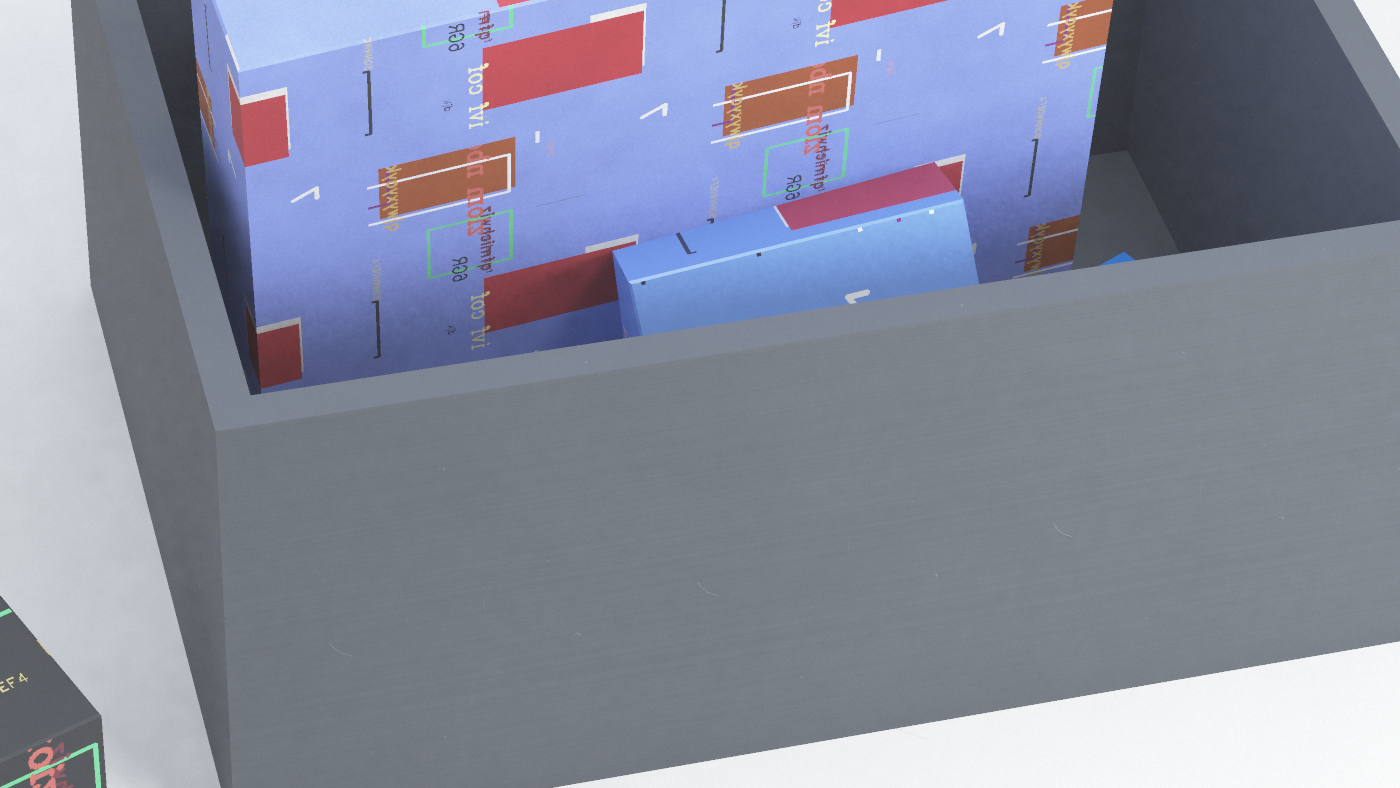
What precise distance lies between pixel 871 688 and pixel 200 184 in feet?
0.975

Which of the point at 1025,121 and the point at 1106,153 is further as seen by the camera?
the point at 1106,153

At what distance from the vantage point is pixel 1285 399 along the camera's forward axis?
141.7cm

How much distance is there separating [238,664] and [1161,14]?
0.432 meters

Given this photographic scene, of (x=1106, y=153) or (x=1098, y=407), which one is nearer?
(x=1098, y=407)

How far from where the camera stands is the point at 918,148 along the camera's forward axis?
1.454 meters

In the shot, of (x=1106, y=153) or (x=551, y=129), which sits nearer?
(x=551, y=129)

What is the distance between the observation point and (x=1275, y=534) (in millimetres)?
1456

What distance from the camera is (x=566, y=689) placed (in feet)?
4.657

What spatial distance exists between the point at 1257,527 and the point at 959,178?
14.2 cm

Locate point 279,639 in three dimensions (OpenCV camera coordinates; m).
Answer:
(-0.122, 0.071, 1.373)

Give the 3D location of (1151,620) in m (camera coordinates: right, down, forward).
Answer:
(0.140, 0.070, 1.468)

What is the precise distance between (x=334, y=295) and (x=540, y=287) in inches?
2.68

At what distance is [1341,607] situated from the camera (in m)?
1.488

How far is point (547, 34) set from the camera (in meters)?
1.352

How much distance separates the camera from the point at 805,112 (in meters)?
1.421

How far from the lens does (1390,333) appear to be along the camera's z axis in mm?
1409

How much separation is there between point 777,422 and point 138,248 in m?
0.212

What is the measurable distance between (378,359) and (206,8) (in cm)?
14.5

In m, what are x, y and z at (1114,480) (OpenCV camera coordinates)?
(0.124, 0.026, 1.421)

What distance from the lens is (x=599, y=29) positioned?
53.47 inches
